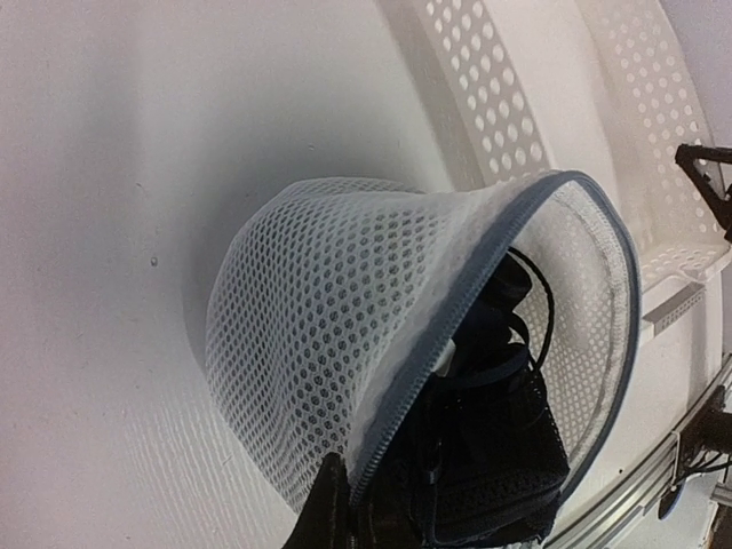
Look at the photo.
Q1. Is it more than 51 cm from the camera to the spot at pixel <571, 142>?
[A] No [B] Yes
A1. A

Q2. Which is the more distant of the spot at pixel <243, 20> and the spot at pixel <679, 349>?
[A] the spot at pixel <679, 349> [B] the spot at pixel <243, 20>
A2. A

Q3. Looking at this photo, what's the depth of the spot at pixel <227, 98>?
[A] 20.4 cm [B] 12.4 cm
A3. A

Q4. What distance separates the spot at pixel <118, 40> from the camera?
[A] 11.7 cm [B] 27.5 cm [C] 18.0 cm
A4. C

